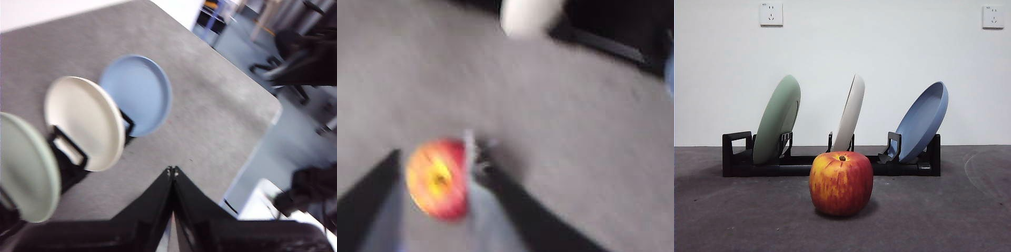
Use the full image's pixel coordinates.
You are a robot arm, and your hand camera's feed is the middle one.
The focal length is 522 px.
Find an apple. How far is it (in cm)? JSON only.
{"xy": [437, 184], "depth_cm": 44.0}
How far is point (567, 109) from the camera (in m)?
0.48
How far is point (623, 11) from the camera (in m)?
0.49
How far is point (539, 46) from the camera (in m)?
0.52
